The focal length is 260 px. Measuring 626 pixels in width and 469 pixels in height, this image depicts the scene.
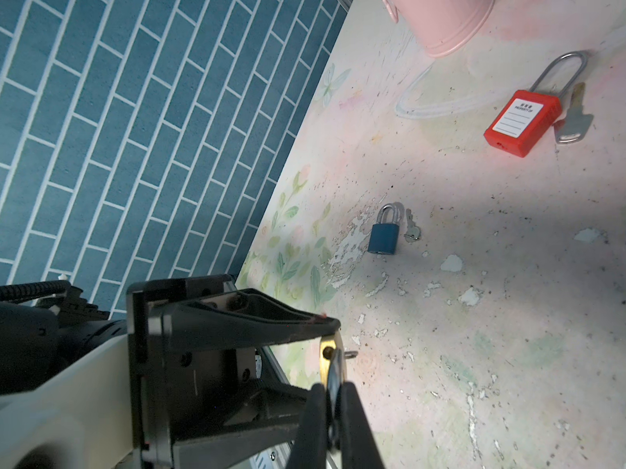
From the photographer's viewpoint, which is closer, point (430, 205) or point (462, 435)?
point (462, 435)

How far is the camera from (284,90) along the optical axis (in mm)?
677

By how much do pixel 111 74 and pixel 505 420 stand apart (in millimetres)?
736

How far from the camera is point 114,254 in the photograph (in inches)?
23.47

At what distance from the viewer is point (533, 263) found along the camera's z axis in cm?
20.4

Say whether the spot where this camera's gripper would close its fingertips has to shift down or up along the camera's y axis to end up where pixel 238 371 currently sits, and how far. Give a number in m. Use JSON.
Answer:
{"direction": "down", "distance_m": 0.027}

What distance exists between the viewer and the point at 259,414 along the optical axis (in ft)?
0.521

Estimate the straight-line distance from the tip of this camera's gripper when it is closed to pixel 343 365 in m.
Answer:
0.017

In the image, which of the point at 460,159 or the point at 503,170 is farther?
the point at 460,159

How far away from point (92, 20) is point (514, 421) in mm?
772

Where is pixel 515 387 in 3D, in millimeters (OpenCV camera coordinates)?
(156, 110, 189)

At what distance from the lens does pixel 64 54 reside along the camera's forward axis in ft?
1.605

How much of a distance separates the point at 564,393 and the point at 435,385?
0.308 ft

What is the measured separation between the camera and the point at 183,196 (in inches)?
24.77

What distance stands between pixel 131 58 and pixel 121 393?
1.978 ft

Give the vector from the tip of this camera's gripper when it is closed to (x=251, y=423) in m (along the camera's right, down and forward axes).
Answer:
(-0.034, 0.030, 0.032)

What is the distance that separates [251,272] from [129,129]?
357 mm

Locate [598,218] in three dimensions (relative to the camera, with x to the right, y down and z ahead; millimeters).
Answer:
(212, -11, 181)

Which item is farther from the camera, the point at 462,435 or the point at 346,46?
the point at 346,46

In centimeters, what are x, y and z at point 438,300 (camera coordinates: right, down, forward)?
(12.7, 6.3, 25.6)

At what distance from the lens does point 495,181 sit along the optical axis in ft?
0.816

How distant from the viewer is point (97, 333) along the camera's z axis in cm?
17.7

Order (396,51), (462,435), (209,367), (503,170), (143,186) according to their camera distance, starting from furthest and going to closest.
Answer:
1. (143,186)
2. (396,51)
3. (503,170)
4. (462,435)
5. (209,367)

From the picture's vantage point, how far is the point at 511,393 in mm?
189

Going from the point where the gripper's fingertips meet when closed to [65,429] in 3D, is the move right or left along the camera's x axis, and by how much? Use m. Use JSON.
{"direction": "left", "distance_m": 0.082}

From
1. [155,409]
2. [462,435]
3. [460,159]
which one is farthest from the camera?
[460,159]

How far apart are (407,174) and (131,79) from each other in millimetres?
544
